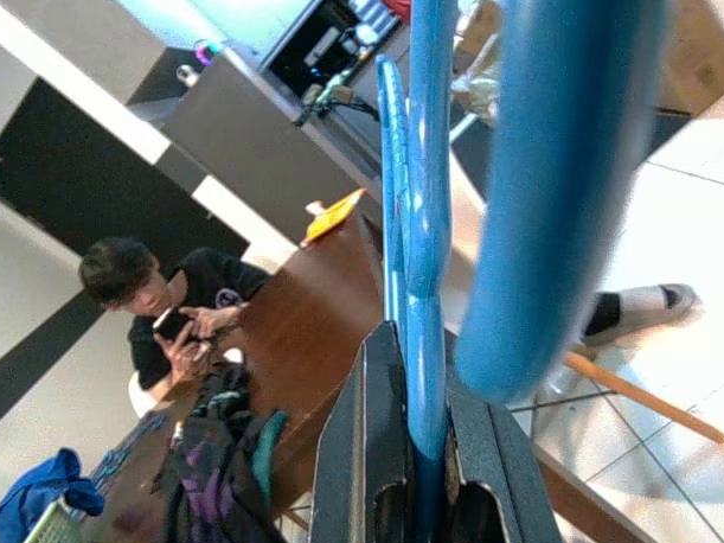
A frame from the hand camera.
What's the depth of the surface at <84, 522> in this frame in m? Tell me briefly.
I'd say 0.920 metres.
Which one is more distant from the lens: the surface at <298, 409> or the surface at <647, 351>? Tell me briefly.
That's the surface at <647, 351>.
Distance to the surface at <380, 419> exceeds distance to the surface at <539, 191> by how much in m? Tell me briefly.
0.027 metres behind.
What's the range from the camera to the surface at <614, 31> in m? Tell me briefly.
0.040 metres.
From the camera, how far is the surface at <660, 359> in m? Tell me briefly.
It's about 1.069 metres away.
